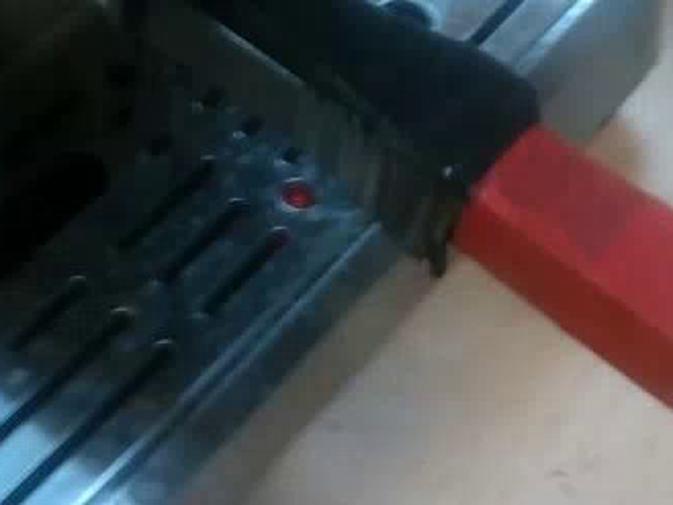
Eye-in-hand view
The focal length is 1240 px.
In the real scene, the surface at (95, 362) and the surface at (250, 381) are separated by 4.1 cm, point to point.
Judging by eye, the surface at (95, 362) is 32.3 cm from the camera.
The scene depth at the surface at (250, 381) is 32.6 cm.
